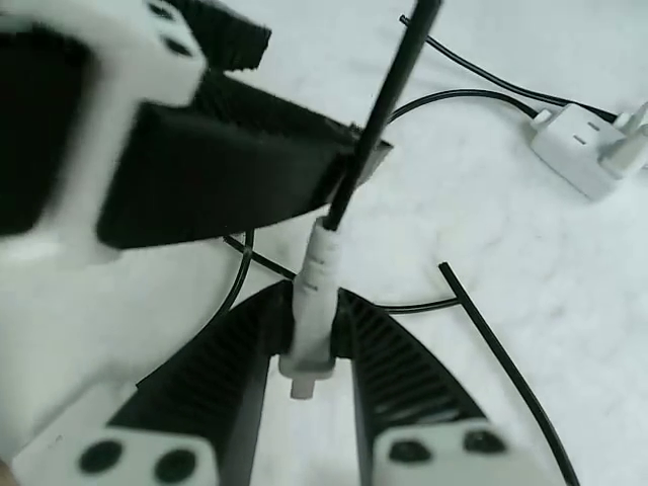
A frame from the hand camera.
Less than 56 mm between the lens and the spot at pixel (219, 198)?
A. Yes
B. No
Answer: B
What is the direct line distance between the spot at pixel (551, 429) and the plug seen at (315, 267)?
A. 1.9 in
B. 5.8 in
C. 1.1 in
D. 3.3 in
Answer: B
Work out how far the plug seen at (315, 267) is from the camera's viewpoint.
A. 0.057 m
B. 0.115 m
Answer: B
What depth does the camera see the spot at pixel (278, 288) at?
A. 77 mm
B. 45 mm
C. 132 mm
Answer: C
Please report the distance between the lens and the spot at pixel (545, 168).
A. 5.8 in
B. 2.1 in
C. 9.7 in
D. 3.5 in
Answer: C
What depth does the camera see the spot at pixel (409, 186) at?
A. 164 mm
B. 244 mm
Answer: B
